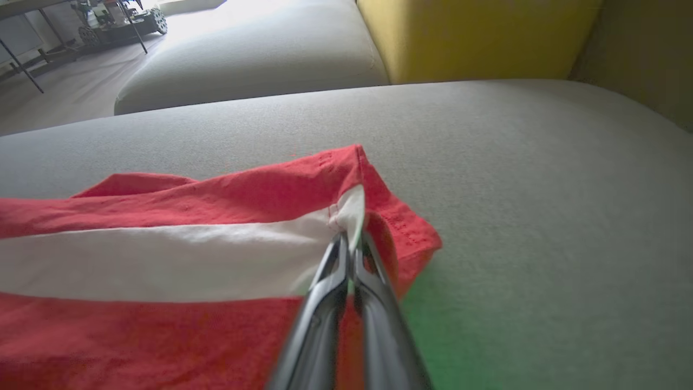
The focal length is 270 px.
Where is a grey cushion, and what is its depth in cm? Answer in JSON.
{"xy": [289, 46], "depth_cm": 53.8}
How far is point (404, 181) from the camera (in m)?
0.205
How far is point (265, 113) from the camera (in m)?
0.301
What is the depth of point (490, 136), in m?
0.243
